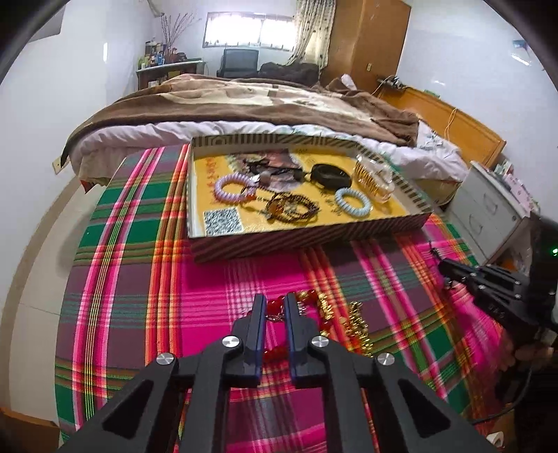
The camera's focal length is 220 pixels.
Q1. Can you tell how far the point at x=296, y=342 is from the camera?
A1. Approximately 7.3 cm.

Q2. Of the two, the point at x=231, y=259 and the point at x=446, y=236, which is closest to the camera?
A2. The point at x=231, y=259.

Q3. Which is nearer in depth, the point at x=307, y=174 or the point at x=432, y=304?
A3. The point at x=432, y=304.

